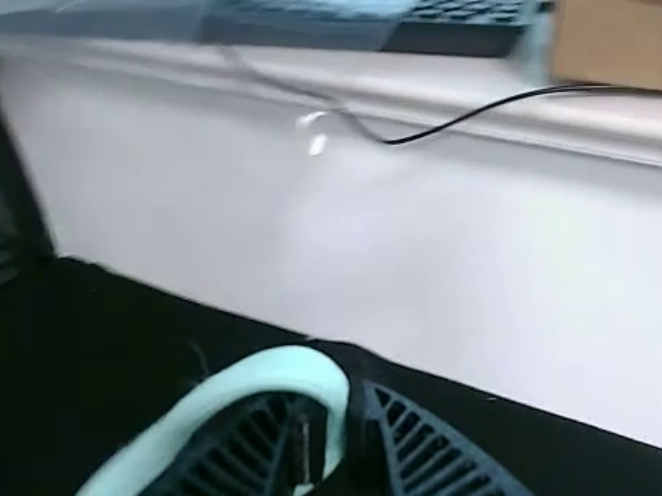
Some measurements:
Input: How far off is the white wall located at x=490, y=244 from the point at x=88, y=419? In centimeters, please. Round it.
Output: 36 cm
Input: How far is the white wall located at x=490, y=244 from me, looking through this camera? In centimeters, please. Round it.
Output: 46 cm
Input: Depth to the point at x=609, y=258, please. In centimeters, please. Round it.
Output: 42 cm
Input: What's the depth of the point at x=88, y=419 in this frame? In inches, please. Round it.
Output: 23 in
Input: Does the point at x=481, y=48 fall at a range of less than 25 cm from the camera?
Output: No
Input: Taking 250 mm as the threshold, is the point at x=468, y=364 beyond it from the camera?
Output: Yes
